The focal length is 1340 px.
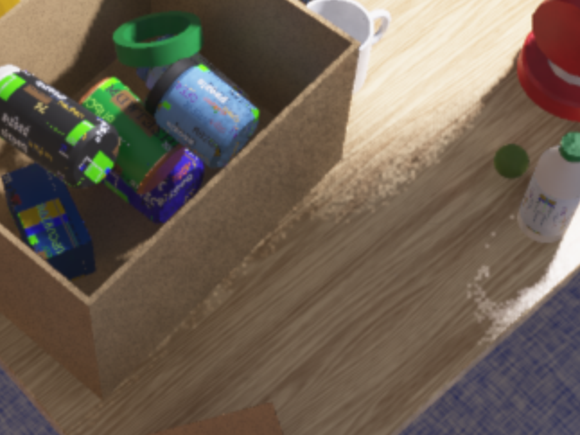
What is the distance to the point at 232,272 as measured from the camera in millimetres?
1483

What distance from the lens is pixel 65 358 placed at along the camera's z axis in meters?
1.39

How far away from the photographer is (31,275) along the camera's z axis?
1267 mm

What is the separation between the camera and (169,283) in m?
1.34

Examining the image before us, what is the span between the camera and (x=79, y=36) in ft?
4.96

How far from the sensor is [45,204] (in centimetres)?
142.7

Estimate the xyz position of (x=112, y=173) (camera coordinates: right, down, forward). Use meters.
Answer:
(-0.195, -0.048, 1.462)

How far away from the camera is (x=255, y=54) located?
1.52m

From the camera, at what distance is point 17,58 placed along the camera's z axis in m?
1.43

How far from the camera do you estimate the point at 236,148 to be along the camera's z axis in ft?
4.51
